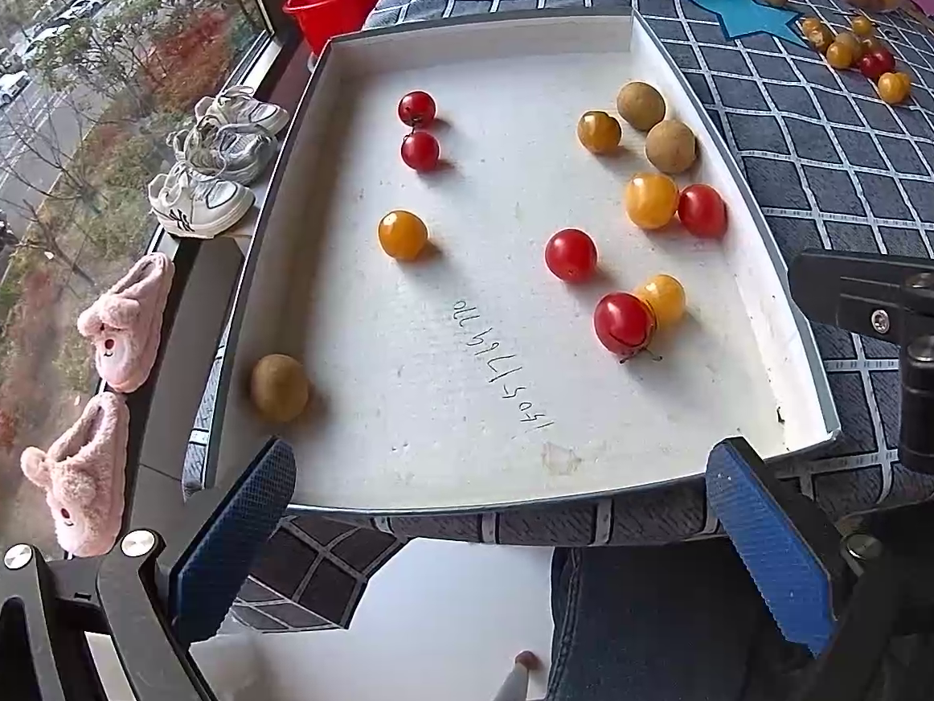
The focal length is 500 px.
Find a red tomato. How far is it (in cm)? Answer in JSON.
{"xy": [571, 252], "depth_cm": 19.1}
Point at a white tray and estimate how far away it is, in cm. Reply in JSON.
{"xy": [410, 422], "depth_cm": 17.5}
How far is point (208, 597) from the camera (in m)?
0.062
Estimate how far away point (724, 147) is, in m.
0.199
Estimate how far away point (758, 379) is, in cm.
17.3
